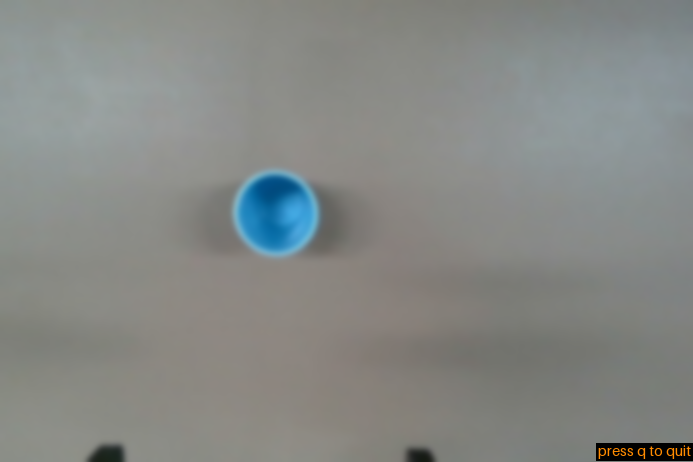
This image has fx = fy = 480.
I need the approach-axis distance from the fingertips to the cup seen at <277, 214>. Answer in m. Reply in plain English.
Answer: Approximately 0.397 m.
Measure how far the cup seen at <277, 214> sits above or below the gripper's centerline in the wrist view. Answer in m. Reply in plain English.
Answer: Offset is 0.095 m up.
